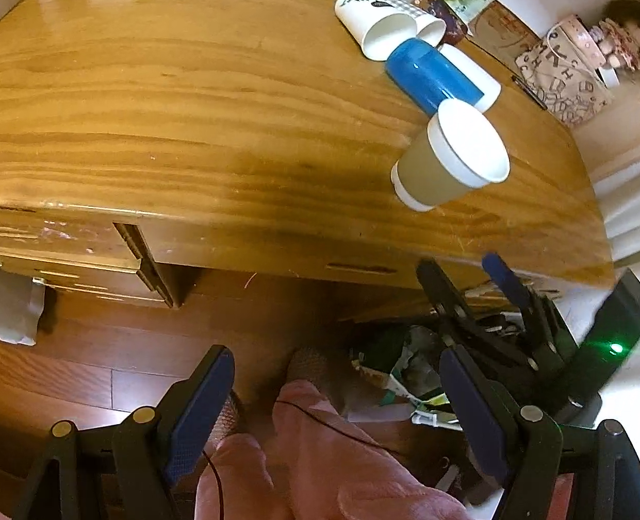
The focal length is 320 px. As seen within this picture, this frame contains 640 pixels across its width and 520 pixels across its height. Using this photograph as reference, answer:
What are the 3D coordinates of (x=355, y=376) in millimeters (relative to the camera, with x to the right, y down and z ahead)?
(112, 380, 979)

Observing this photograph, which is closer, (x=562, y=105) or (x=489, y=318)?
(x=562, y=105)

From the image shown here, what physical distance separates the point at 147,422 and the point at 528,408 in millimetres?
104

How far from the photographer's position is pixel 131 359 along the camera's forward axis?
752 millimetres

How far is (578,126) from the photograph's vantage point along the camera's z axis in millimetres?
532

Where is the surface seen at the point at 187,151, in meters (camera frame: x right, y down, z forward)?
(-0.095, -0.077, 0.204)

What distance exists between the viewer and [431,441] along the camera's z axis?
3.503ft

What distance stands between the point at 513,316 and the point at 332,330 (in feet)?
1.809

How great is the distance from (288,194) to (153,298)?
508 millimetres

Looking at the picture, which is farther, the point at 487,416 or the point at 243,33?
the point at 243,33

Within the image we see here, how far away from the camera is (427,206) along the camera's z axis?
257 mm

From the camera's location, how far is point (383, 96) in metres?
0.295

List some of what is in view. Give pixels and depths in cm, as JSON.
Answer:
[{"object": "wooden table", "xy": [137, 90], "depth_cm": 20.1}]

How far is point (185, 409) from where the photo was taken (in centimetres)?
7.5

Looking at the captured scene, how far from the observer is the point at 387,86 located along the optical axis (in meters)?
0.302

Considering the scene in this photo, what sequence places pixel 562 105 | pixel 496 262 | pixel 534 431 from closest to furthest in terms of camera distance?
pixel 534 431 → pixel 496 262 → pixel 562 105

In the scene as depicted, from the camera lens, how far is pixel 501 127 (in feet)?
1.255

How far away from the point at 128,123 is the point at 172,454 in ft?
0.744
